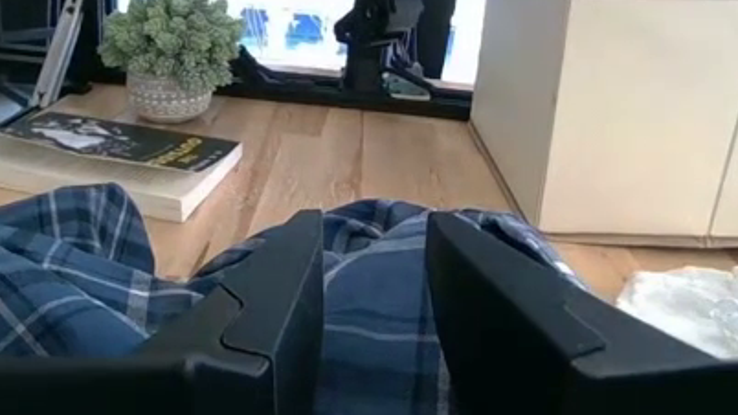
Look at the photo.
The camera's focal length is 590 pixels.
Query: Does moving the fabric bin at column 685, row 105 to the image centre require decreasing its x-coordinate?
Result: yes
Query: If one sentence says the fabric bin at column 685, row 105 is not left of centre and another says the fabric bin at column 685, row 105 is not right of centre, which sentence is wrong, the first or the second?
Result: the second
